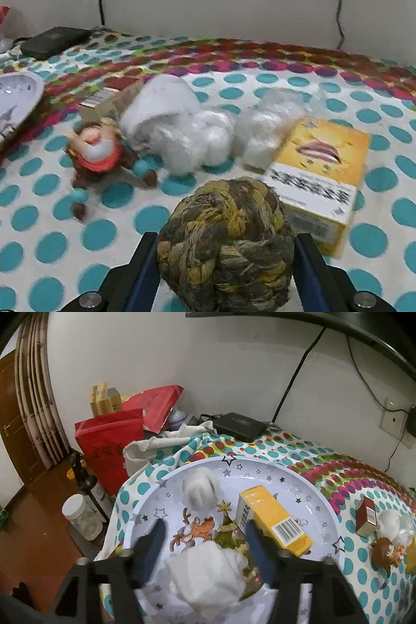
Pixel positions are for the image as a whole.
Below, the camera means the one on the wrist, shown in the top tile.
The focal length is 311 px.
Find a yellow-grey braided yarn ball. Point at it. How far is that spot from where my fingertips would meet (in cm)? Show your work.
Where the fingertips would meet: pixel (230, 246), depth ≈ 12.9 cm
Yellow-grey braided yarn ball: pixel (225, 247), depth ≈ 10.0 cm
Forward = object depth - fingertip depth = 10.0 - 12.9 = -2.9 cm
Right of the fingertips ≈ -0.2 cm
Down from the fingertips ≈ -0.8 cm
Distance = sqrt(forward^2 + right^2 + down^2) = sqrt((-2.9)^2 + (-0.2)^2 + (-0.8)^2) = 3.0 cm
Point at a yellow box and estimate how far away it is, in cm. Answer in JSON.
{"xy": [321, 172], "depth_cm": 16.9}
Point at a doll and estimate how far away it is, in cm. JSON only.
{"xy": [98, 148], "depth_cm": 18.1}
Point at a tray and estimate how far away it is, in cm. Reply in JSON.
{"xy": [14, 94], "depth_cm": 34.3}
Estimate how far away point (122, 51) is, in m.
0.431
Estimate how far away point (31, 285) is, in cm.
14.7
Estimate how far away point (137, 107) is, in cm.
22.5
